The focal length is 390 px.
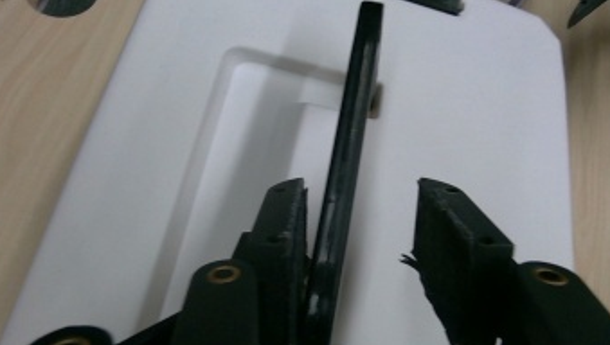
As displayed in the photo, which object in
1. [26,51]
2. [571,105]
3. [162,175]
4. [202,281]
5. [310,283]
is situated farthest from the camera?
[571,105]

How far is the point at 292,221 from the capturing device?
3.24 inches

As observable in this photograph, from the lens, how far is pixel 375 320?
0.393ft

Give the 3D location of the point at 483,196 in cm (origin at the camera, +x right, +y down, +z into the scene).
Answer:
(6.5, 0.9, 13.8)

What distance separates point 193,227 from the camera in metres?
0.123

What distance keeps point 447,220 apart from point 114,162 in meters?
0.100

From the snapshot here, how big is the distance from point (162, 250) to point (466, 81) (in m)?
0.128

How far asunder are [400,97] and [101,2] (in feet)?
0.897

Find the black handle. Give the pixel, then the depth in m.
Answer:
(348, 175), 0.099 m

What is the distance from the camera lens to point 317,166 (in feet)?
0.439

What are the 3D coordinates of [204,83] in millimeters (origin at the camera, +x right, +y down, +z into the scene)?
(-34, -31, 137)

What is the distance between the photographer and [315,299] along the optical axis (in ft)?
0.292

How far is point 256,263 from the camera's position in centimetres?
7.3

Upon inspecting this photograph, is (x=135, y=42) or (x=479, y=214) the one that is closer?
(x=479, y=214)

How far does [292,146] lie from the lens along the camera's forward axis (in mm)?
135

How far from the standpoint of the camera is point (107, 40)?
30.2cm

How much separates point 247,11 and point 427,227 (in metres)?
0.106

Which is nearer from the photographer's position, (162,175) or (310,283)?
(310,283)
